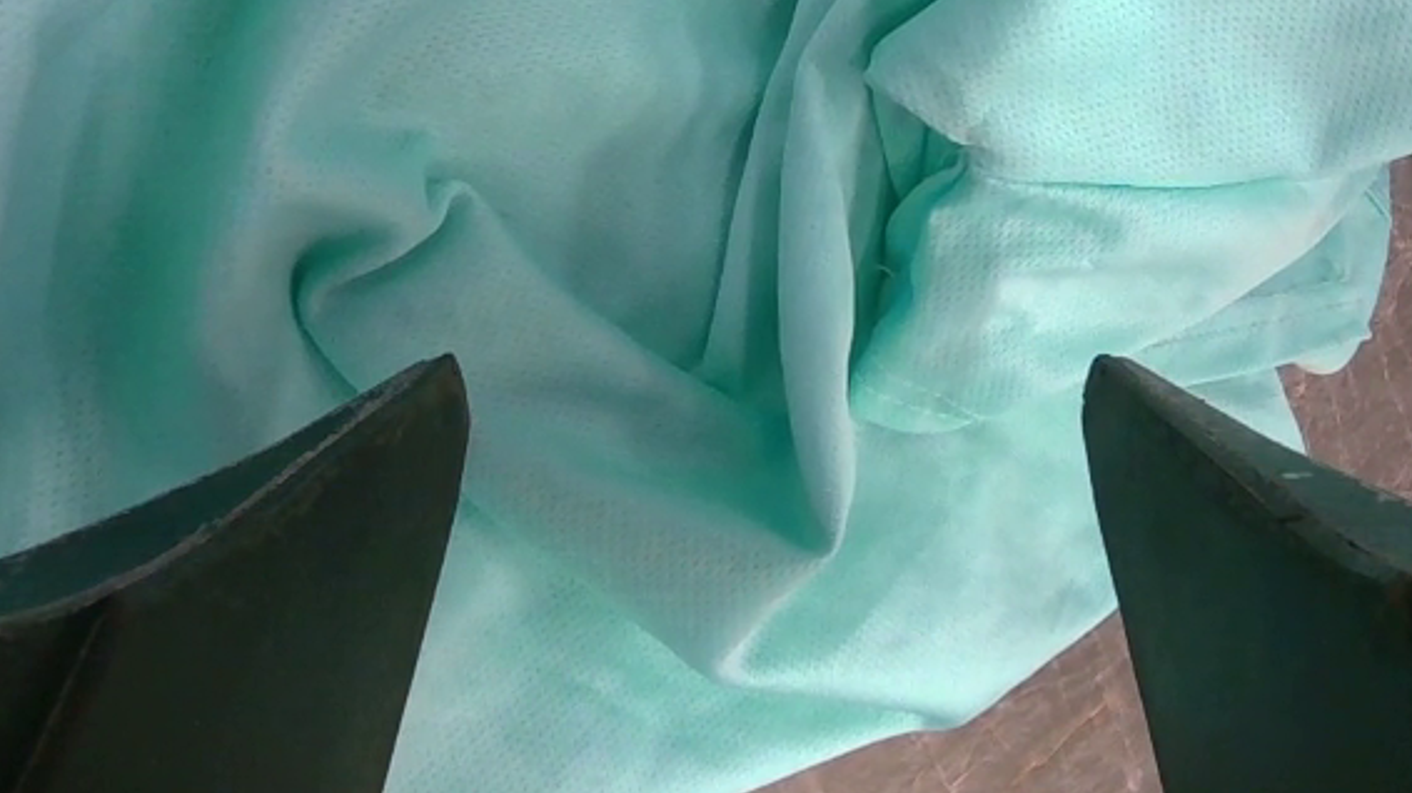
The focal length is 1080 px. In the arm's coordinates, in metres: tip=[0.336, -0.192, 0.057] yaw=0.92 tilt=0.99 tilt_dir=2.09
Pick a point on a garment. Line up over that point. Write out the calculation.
Garment: at (774, 43)
Going straight down, the gripper lands at: (668, 365)
Error right in the picture ≈ 0.023 m
Error up in the picture ≈ 0.055 m
Picture right, in the arm's axes = (cos(yaw), sin(yaw)) = (cos(0.92), sin(0.92)) = (0.606, 0.796)
Picture up, in the arm's axes = (-sin(yaw), cos(yaw)) = (-0.796, 0.606)
Move = error right · picture right + error up · picture up = 0.023 · (0.606, 0.796) + 0.055 · (-0.796, 0.606) = (-0.030, 0.052) m
Goal = tip + move = (0.336, -0.192) + (-0.030, 0.052) = (0.306, -0.140) m
Length of the move = √((-0.030)² + 0.052²) = 0.060 m
Lined up to begin with (within 0.02 m)? 0.060 ≥ 0.02, so no
